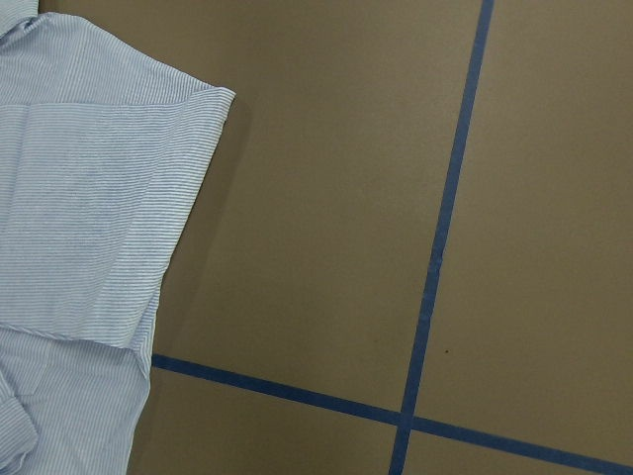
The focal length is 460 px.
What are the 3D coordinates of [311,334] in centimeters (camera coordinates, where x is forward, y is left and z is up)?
(35.4, 0.5, -7.7)

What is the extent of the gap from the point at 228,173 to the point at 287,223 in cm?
6.5

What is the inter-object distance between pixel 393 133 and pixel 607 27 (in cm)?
21.3

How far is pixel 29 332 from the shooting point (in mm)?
354

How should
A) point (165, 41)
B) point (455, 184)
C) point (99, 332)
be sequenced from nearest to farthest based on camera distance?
point (99, 332) < point (455, 184) < point (165, 41)

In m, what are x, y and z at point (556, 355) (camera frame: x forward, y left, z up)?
(0.347, -0.181, -0.091)

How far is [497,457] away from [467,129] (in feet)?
0.841

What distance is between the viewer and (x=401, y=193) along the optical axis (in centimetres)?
37.3

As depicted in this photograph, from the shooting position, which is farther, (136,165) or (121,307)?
(136,165)

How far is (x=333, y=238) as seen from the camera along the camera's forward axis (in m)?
0.367

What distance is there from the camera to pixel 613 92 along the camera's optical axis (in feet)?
1.263

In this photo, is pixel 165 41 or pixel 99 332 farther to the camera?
pixel 165 41

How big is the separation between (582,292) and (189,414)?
1.036 feet

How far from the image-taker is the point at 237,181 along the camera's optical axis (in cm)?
37.9

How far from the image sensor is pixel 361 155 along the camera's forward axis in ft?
1.245

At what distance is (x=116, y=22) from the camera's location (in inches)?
16.02

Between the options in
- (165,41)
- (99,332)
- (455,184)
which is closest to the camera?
(99,332)

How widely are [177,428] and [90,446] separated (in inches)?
2.55

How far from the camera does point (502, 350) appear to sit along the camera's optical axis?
0.349 m

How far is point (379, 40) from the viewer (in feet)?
1.306

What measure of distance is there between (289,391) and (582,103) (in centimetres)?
33.7

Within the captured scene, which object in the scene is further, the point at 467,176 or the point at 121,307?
the point at 467,176

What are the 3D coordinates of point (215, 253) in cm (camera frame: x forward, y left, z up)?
(36.8, 8.3, -1.4)
